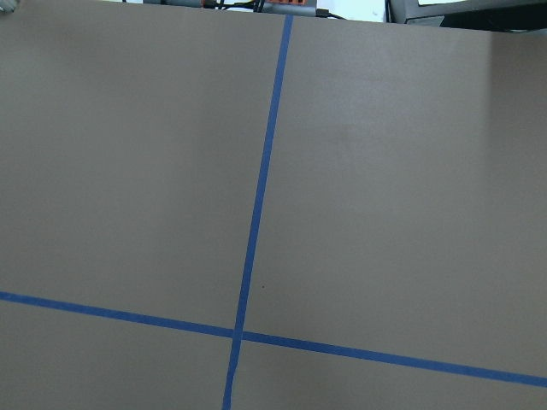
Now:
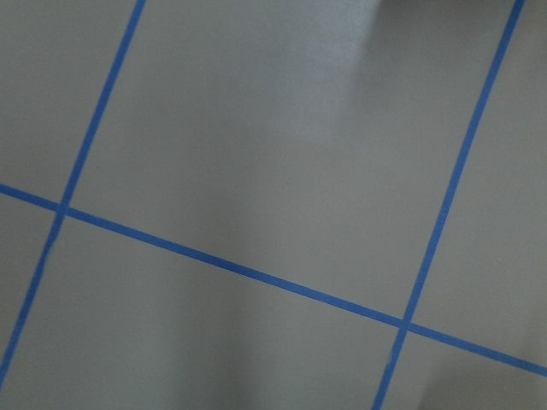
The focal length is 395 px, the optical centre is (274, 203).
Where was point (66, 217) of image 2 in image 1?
[242, 341]
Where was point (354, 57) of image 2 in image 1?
[480, 135]
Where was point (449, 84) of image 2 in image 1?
out of view
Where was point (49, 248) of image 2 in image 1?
[232, 376]
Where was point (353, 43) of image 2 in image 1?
[476, 122]
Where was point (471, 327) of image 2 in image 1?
out of view
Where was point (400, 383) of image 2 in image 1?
out of view
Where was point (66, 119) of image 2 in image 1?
[225, 247]
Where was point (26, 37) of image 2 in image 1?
[177, 180]
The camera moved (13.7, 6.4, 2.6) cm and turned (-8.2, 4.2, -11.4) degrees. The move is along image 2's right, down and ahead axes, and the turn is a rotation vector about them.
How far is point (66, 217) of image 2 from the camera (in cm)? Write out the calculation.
Same point in image 1: (242, 341)
Lens distortion: small
Corrected for the turn = (242, 341) rotated by (8.2, -4.2, 11.4) degrees = (194, 270)
Parallax in x = 194 - 66 = 128 px
Pixels from centre = 194 - 274 = -80 px
Depth = (focal length × move right - pixels from centre × move ahead) / parallax = (395 × 13.7 - (-80) × 2.6) / 128 = (5411.5 - (-208)) / 128 = 5619.5 / 128 = 43.9 cm
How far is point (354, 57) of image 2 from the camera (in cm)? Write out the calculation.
Same point in image 1: (480, 135)
Lens distortion: small
Corrected for the turn = (480, 135) rotated by (8.2, -4.2, 11.4) degrees = (464, 118)
Parallax in x = 464 - 354 = 110 px
Pixels from centre = 464 - 274 = 190 px
Depth = (focal length × move right - pixels from centre × move ahead) / parallax = (395 × 13.7 - 190 × 2.6) / 110 = (5411.5 - 494) / 110 = 4917.5 / 110 = 44.7 cm
